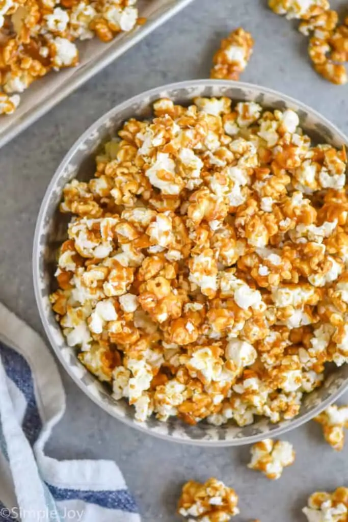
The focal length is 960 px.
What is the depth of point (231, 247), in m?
0.588
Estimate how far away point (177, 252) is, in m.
0.587
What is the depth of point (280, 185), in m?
0.596
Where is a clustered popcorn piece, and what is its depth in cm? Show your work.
Position in the image: (233, 55)
Opposite edges: (219, 79), (246, 31)
Span in the image = sqrt((246 - 219)**2 + (79 - 31)**2) = 55 px
Real span ~ 3.7 cm
Depth = focal length * real span / span in the image = 960 * 3.7 / 55 = 64.6 cm
